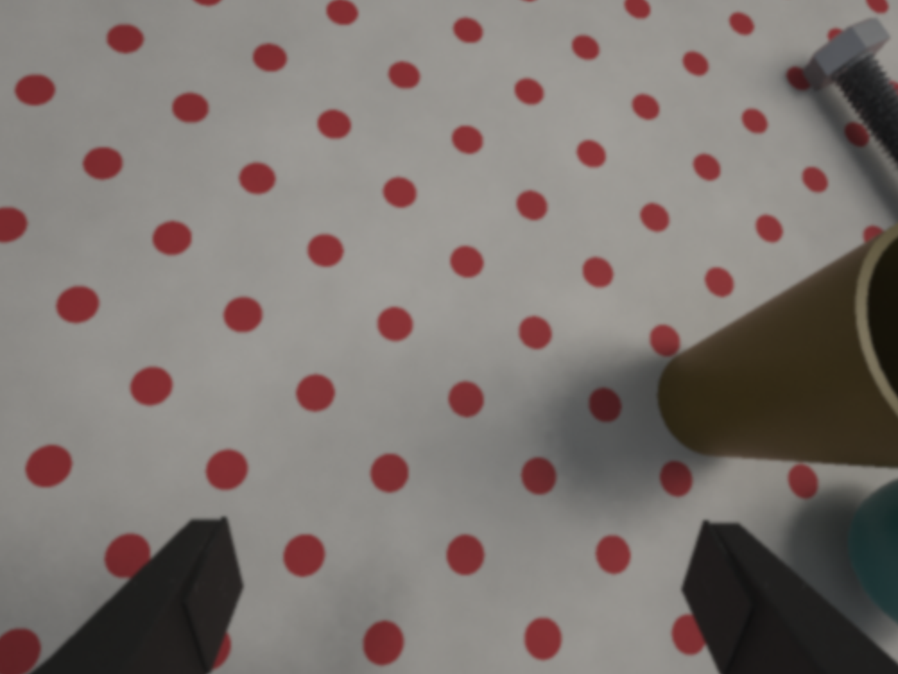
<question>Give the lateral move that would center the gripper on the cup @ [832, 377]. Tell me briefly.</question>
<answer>100 millimetres to the right, more or less.</answer>
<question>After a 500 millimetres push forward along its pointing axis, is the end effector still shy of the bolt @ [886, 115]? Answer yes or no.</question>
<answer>no</answer>
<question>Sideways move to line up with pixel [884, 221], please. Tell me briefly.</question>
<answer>Something like 228 millimetres to the right.</answer>
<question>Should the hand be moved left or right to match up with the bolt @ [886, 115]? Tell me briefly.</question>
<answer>My answer: right.</answer>
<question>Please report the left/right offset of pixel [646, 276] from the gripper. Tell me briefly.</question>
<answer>Estimate: 92 millimetres to the right.</answer>
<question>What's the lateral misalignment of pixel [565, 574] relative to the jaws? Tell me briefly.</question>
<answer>Best guess: 46 millimetres to the right.</answer>
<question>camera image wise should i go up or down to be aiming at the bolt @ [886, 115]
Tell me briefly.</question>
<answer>Up, in the image.</answer>
